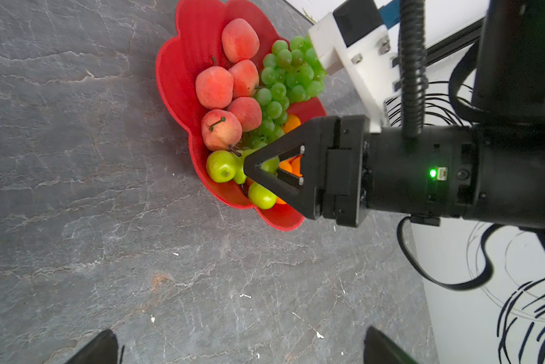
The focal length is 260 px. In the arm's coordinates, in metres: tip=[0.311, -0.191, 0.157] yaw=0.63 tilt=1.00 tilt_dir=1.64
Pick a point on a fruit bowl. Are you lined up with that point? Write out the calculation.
Fruit bowl: at (203, 14)
Going straight down, the gripper lands at: (116, 309)
Gap right in the image ≈ 0.036 m
Gap up in the image ≈ 0.266 m
Image right, in the arm's axes = (cos(yaw), sin(yaw)) = (cos(0.63), sin(0.63)) = (0.808, 0.589)
Image up, in the arm's axes = (-sin(yaw), cos(yaw)) = (-0.589, 0.808)
Move = gap right × image right + gap up × image up = 0.036 × (0.808, 0.589) + 0.266 × (-0.589, 0.808) = (-0.128, 0.236) m
New position = tip + move = (0.311, -0.191) + (-0.128, 0.236) = (0.183, 0.045) m
Distance to move = √((-0.128)² + 0.236²) = 0.268 m
Lined up (within 0.02 m)? 0.268 ≥ 0.02, so no
